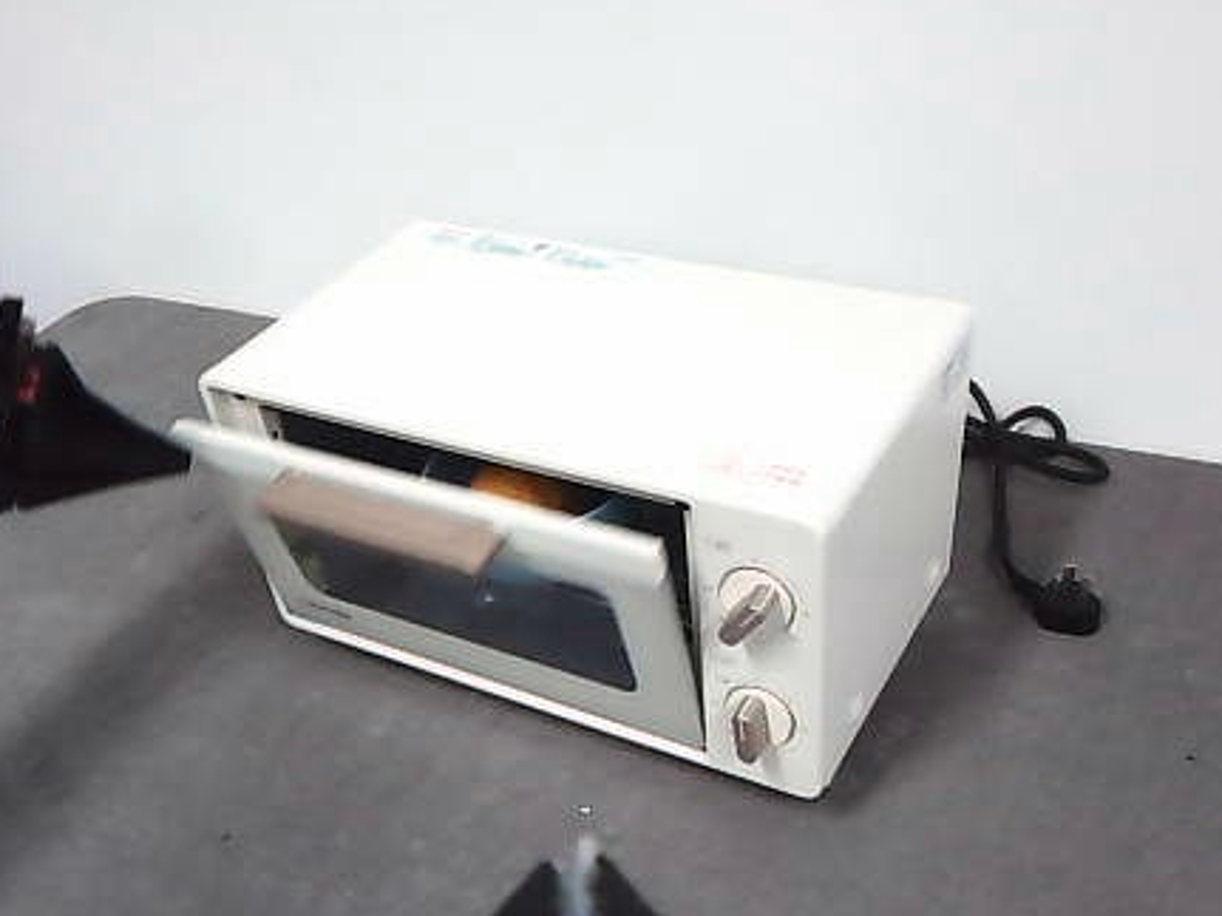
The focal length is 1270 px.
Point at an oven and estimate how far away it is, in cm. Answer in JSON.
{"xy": [789, 364], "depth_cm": 63.2}
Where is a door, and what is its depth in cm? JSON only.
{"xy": [435, 534], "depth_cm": 62.3}
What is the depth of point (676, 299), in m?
0.692
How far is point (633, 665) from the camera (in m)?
0.658
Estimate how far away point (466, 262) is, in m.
0.753
